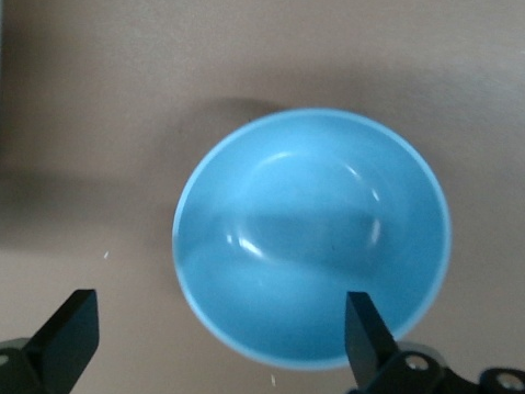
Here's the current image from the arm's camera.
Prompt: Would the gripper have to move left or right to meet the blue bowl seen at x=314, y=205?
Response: right

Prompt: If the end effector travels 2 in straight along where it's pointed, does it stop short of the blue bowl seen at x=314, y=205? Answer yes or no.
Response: Yes

